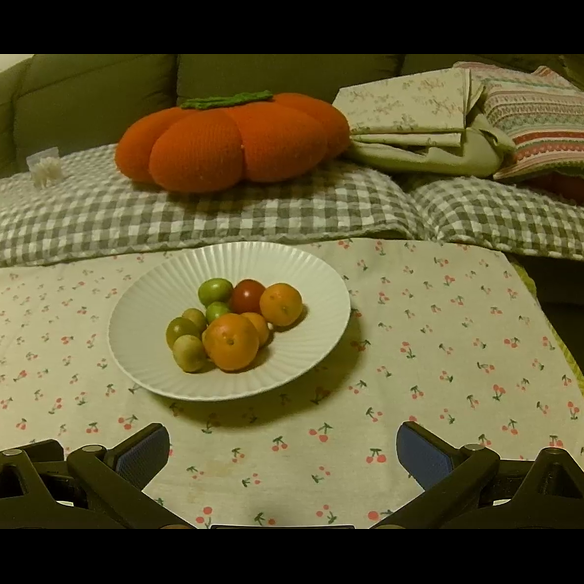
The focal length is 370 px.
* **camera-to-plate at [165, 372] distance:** 10.3 inches.
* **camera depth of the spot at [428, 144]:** 21.4 inches.
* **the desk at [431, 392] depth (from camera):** 10.7 inches.
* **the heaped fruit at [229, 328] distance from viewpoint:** 10.4 inches.
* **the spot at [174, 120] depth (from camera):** 18.4 inches.
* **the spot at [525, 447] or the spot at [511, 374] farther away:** The spot at [511, 374].
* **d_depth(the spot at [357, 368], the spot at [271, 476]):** 3.1 inches.
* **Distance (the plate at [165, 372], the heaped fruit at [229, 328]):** 2.4 inches.
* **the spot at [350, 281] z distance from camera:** 15.8 inches.
